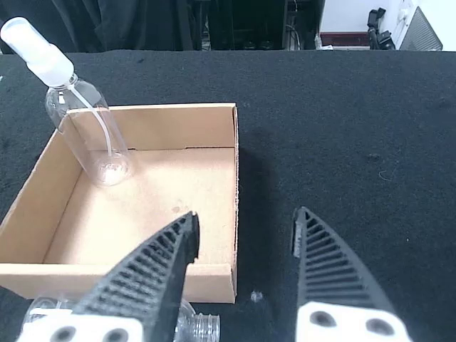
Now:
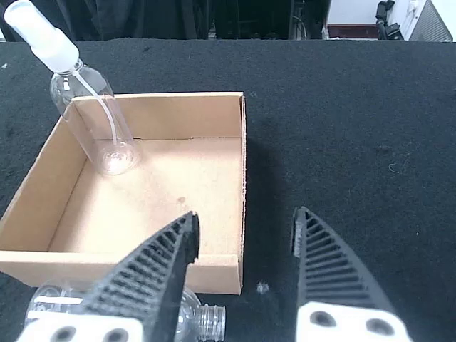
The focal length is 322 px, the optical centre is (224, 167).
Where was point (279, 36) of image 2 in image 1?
[273, 45]
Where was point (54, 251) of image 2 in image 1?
[50, 262]
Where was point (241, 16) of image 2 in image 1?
[235, 26]
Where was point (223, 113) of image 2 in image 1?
[216, 124]
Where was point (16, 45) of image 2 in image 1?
[12, 58]
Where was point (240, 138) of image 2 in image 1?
[233, 148]
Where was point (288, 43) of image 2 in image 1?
[280, 54]
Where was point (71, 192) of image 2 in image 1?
[66, 203]
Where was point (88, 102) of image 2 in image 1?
[83, 115]
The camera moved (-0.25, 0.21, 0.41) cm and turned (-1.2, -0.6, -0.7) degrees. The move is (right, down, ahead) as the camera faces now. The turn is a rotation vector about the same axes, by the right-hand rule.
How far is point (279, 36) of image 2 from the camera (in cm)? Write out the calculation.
In image 1: (273, 45)
Lens distortion: small
Corrected for the turn = (273, 45) rotated by (1.2, 0.6, 0.7) degrees = (278, 38)
Parallax in y = 38 - 36 = 2 px, too small to triangulate
Estimated depth ~ 129.0 cm
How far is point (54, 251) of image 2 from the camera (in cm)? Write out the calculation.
In image 1: (50, 262)
Lens distortion: small
Corrected for the turn = (50, 262) rotated by (1.2, 0.6, 0.7) degrees = (54, 252)
Parallax in y = 252 - 251 = 1 px, too small to triangulate
Estimated depth ~ 23.5 cm
